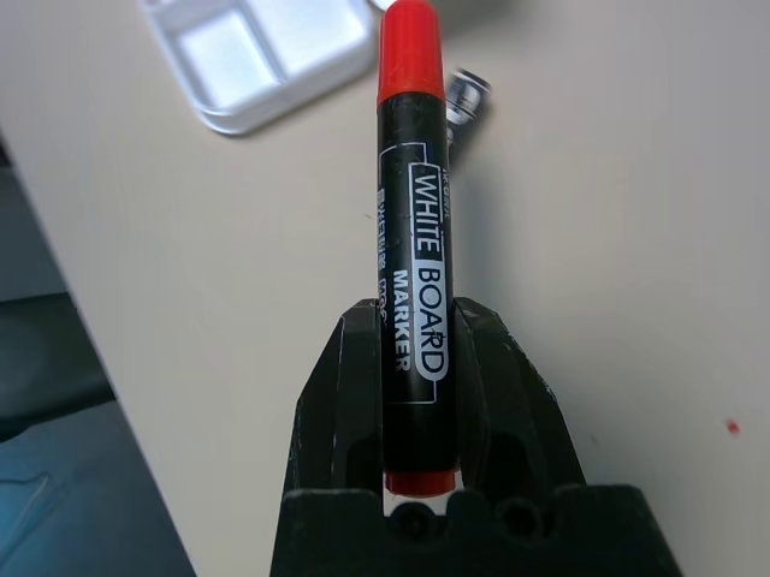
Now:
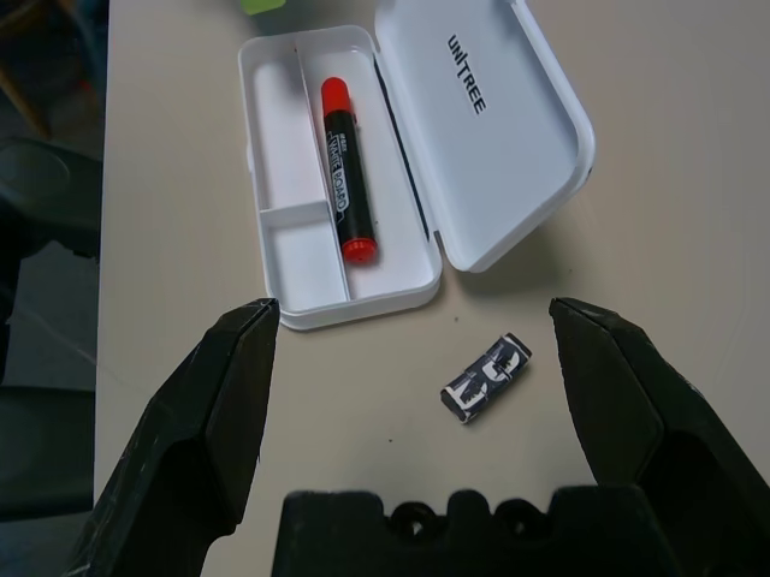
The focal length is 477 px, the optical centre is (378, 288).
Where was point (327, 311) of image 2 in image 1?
[266, 104]
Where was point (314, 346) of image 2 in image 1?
[265, 146]
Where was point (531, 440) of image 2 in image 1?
[508, 174]
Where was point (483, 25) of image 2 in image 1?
out of view
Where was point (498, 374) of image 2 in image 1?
[460, 115]
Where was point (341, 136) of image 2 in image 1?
out of view
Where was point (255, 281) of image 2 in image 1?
[180, 98]
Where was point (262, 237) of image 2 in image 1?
[169, 44]
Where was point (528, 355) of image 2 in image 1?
[488, 88]
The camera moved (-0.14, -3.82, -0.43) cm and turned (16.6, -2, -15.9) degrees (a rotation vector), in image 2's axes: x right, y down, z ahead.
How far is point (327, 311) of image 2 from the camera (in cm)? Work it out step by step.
Same point in image 1: (266, 104)
Lens distortion: small
With the camera's turn undone = (266, 104) rotated by (-16.6, 2, 15.9) degrees = (323, 230)
Shift in y = 230 - 311 = -81 px
Pixels from centre = 230 - 288 = -58 px
Depth = (focal length · move down - pixels from centre · move ahead) / shift = (477 · (-3.82) - (-58) · (-0.43)) / (-81) = (-1822.14 - 24.94) / (-81) = -1847.08 / (-81) = 22.8 cm
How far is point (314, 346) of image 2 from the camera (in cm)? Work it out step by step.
Same point in image 1: (265, 146)
Lens distortion: small
With the camera's turn undone = (265, 146) rotated by (-16.6, 2, 15.9) degrees = (310, 265)
Shift in y = 265 - 346 = -81 px
Pixels from centre = 265 - 288 = -23 px
Depth = (focal length · move down - pixels from centre · move ahead) / shift = (477 · (-3.82) - (-23) · (-0.43)) / (-81) = (-1822.14 - 9.89) / (-81) = -1832.03 / (-81) = 22.6 cm
